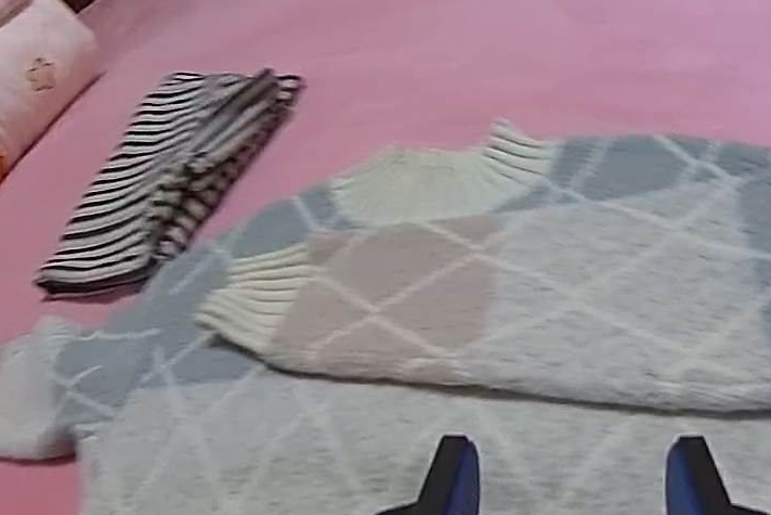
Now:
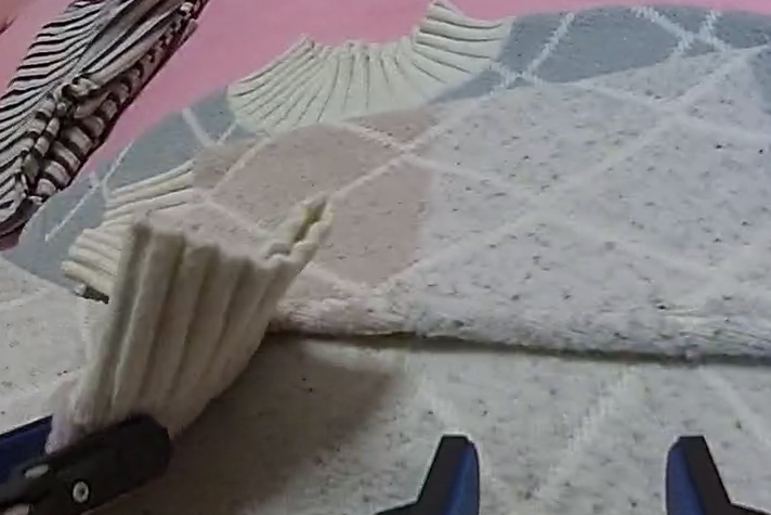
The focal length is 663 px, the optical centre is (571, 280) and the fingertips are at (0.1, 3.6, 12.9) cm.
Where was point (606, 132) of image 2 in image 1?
[625, 243]
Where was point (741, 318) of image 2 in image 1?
[705, 384]
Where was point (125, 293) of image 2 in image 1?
[256, 345]
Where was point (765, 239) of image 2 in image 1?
[729, 328]
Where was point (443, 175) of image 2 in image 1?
[504, 271]
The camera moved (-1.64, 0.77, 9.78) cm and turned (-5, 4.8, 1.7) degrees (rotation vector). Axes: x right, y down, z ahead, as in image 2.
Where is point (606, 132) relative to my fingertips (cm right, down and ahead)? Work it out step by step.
In image 1: (625, 243)
Lens distortion: small
Without the rotation = (625, 243) rotated by (5, -4.8, -1.7) degrees = (568, 184)
Disparity in y = 184 - 132 = 52 px
Pixels from centre = 184 - 280 = -96 px
Depth = (focal length * move down - pixels from centre * move ahead) / disparity = (663 * 0.77 - (-96) * 9.78) / 52 = (510.51 - (-938.88)) / 52 = 1449.39 / 52 = 27.9 cm
Right of the camera ~ 1.5 cm
Down from the camera ~ -6.4 cm
From the fingertips = (right, down, depth) - fingertips = (1.5, -6.4, 27.9) - (0.1, 3.6, 12.9) = (1.4, -10.0, 15.0) cm
Would closing now pinch that exact spot? no
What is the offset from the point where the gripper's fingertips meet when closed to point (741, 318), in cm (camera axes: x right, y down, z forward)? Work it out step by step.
In image 1: (705, 384)
Lens distortion: small
Without the rotation = (705, 384) rotated by (5, -4.8, -1.7) degrees = (649, 321)
Disparity in x = 649 - 741 = -92 px
Pixels from centre = 649 - 571 = 78 px
Depth = (focal length * move right - pixels from centre * move ahead) / disparity = (663 * (-1.64) - 78 * 9.78) / (-92) = (-1087.32 - 762.84) / (-92) = -1850.16 / (-92) = 20.1 cm
Right of the camera ~ 5.3 cm
Down from the camera ~ 1.2 cm
From the fingertips = (right, down, depth) - fingertips = (5.3, 1.2, 20.1) - (0.1, 3.6, 12.9) = (5.2, -2.4, 7.2) cm
Would closing now pinch that exact spot? no
